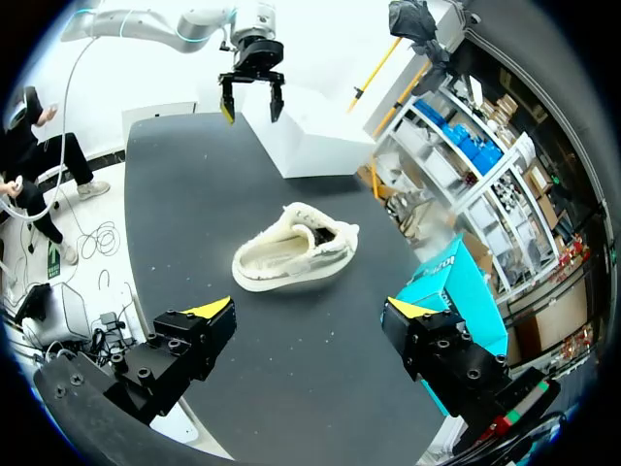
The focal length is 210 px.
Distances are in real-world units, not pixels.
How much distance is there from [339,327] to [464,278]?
41.6cm

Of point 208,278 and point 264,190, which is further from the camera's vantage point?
point 264,190

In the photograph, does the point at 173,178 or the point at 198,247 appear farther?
the point at 173,178

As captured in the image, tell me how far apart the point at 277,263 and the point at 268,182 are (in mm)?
236

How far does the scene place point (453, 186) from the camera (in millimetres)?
1798

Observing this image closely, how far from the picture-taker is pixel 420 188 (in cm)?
213.4

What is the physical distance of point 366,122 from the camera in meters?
2.026

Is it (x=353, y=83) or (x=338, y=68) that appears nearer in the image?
(x=338, y=68)

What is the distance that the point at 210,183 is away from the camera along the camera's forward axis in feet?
1.305

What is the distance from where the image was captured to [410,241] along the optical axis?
5.672 feet

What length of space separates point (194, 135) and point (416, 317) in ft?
2.016

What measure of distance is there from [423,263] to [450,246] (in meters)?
0.109

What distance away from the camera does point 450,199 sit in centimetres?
179.0

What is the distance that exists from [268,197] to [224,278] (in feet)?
0.699

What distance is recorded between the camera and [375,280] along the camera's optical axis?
454mm

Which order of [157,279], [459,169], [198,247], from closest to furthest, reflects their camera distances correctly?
[157,279], [198,247], [459,169]

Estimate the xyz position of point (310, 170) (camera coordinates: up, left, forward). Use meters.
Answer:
(0.163, 0.005, 0.539)

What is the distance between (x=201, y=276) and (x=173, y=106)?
1059 millimetres

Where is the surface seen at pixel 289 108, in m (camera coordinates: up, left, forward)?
(0.321, 0.058, 0.468)

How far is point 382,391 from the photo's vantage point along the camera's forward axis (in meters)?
0.293

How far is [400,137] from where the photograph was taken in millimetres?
2039

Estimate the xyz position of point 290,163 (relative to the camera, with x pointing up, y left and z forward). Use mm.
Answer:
(163, 52, 479)

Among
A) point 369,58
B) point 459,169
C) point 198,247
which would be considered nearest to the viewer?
point 198,247
